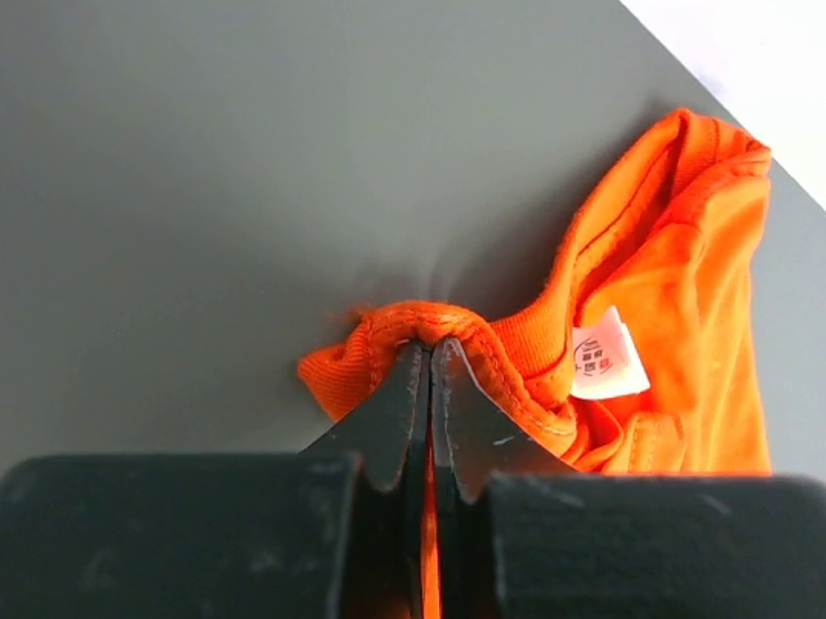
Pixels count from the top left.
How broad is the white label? 19 mm.
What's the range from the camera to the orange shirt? 190 mm.
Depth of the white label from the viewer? 174 mm.
